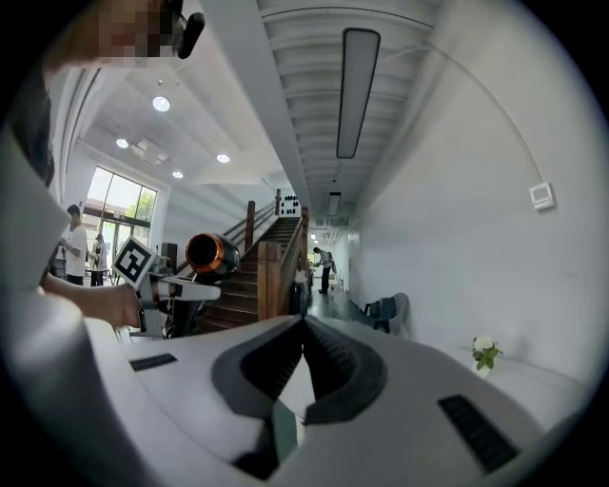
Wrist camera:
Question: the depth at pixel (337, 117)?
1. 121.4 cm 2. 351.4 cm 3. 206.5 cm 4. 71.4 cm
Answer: 1.

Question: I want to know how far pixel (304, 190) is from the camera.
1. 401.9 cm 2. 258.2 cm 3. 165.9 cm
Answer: 2.

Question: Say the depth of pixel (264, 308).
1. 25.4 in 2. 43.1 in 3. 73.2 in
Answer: 2.

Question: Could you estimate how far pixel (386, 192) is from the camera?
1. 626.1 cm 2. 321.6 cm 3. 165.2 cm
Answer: 3.

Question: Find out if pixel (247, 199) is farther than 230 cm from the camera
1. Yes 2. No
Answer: 1.

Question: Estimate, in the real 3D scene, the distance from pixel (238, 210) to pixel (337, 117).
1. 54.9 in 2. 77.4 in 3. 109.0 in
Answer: 3.

